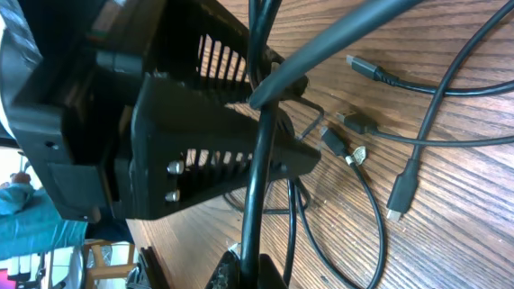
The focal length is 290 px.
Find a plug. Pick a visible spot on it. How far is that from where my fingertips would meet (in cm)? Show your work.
Where the fingertips would meet: pixel (253, 267), depth ≈ 9.5 cm
Plug: pixel (401, 197), depth ≈ 18.5 cm
Ahead = object depth − fingertip depth = 18.5 − 9.5 = 9.0 cm
Right of the fingertips ≈ 9.4 cm
Down from the fingertips ≈ -1.1 cm
Straight-line distance = √(ahead² + right² + down²) = √(9.0² + 9.4² + (-1.1)²) = 13.1 cm
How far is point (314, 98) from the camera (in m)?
0.256
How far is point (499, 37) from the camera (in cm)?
15.7
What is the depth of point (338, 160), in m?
0.232
